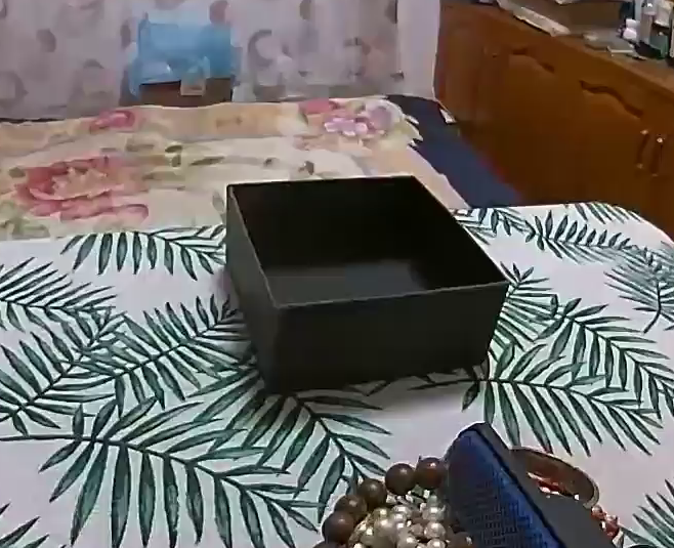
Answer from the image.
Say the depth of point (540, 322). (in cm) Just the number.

39.8

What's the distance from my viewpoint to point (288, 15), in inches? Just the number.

82.1

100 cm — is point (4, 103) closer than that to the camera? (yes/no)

no

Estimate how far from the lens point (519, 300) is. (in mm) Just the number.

416

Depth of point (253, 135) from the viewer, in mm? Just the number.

1392

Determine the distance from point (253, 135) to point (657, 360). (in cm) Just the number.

115.1

